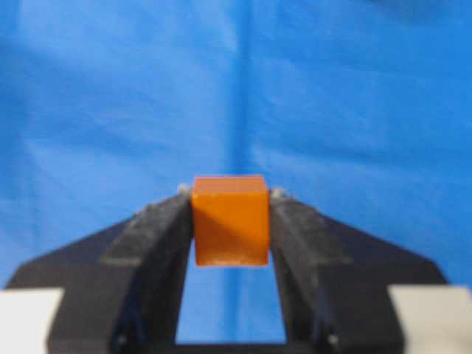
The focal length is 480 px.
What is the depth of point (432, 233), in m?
0.40
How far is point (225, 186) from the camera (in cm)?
15.4
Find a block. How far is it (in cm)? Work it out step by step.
Pixel: (231, 219)
Edges: (229, 177), (230, 265)
Apparent size = √((230 - 229)² + (265 - 177)²) = 88 px
True size ≈ 2.9 cm
Distance from the camera = focal length × true size / apparent size = 480 × 2.9 / 88 = 15.8 cm
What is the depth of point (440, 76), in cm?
37.8
